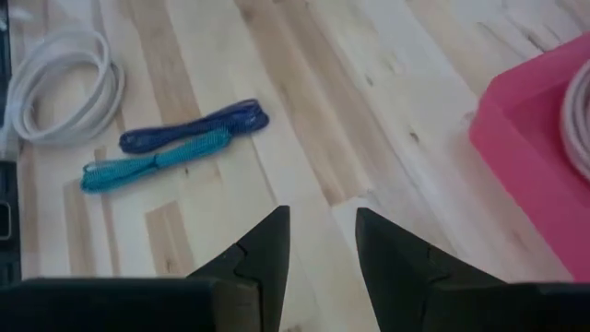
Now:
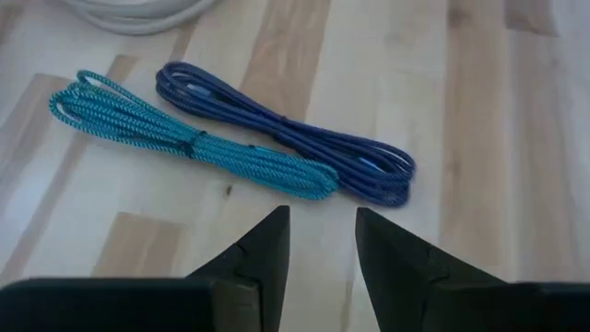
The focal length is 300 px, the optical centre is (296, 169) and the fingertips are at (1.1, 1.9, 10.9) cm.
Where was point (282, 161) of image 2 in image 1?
[199, 140]
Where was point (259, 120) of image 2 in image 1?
[179, 131]
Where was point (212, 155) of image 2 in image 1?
[167, 160]
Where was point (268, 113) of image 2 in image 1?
[182, 125]
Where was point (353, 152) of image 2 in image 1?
[228, 114]
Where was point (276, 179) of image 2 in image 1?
[202, 149]
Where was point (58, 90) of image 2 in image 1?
[80, 182]
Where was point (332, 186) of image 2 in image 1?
[227, 135]
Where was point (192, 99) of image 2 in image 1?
[143, 143]
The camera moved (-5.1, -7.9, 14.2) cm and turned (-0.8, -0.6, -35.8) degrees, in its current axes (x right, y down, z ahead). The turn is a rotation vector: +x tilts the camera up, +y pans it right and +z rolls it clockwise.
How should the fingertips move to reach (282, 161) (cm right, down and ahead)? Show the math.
In image 1: (199, 140)
Lens distortion: small
Without the rotation = (199, 140) rotated by (0.8, 0.6, 35.8) degrees = (239, 86)
Parallax in y = 86 − 161 = -75 px
Pixels from centre = 86 − 169 = -83 px
Depth = (focal length × move down − pixels from centre × move ahead) ÷ parallax = (300 × (-7.9) − (-83) × 14.2) ÷ (-75) = (-2370 − (-1178.6)) ÷ (-75) = -1191.4 ÷ (-75) = 15.9 cm
Right of the camera = (x − centre x) × depth ÷ focal length = (282 − 296) × 15.9 ÷ 300 = -0.7 cm
Down from the camera = (y − centre y) × depth ÷ focal length = (161 − 169) × 15.9 ÷ 300 = -0.4 cm
From the fingertips = (right, down, depth) − fingertips = (-0.7, -0.4, 15.9) − (1.1, 1.9, 10.9) = (-1.8, -2.3, 5.0) cm
Would closing now pinch that exact spot? no
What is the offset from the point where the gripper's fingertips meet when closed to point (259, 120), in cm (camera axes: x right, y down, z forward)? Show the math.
In image 1: (179, 131)
Lens distortion: small
Without the rotation = (179, 131) rotated by (0.8, 0.6, 35.8) degrees = (228, 67)
Parallax in y = 67 − 120 = -53 px
Pixels from centre = 67 − 169 = -102 px
Depth = (focal length × move down − pixels from centre × move ahead) ÷ parallax = (300 × (-7.9) − (-102) × 14.2) ÷ (-53) = (-2370 − (-1448.4)) ÷ (-53) = -921.6 ÷ (-53) = 17.4 cm
Right of the camera = (x − centre x) × depth ÷ focal length = (259 − 296) × 17.4 ÷ 300 = -2.1 cm
Down from the camera = (y − centre y) × depth ÷ focal length = (120 − 169) × 17.4 ÷ 300 = -2.8 cm
From the fingertips = (right, down, depth) − fingertips = (-2.1, -2.8, 17.4) − (1.1, 1.9, 10.9) = (-3.2, -4.7, 6.5) cm
Would closing now pinch that exact spot? no
